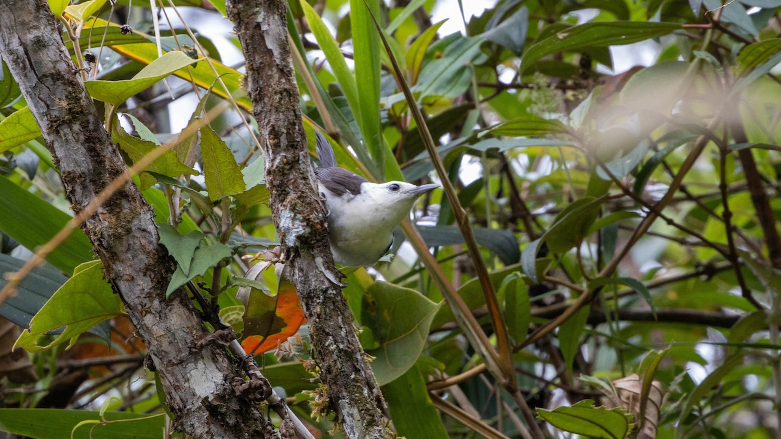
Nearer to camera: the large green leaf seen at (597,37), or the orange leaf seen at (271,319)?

Should be the orange leaf.

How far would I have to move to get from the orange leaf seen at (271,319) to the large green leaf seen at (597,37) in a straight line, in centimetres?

About 40.7 cm.

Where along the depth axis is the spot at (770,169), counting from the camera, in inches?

Close to 43.0 in.

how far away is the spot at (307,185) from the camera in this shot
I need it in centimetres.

Around 58.3 cm.

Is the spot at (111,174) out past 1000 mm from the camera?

No

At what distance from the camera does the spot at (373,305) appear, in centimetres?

I'd say 76.5 cm.

